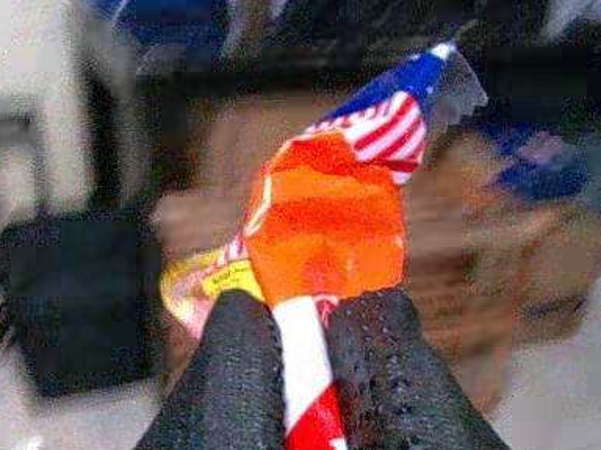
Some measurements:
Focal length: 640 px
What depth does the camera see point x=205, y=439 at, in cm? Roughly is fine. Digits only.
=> 6
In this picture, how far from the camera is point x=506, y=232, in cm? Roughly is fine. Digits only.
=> 99
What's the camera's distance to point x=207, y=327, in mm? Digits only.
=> 82
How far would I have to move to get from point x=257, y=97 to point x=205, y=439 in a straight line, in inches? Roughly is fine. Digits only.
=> 39
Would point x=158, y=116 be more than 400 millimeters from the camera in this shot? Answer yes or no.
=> yes
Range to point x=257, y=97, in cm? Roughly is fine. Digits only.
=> 104
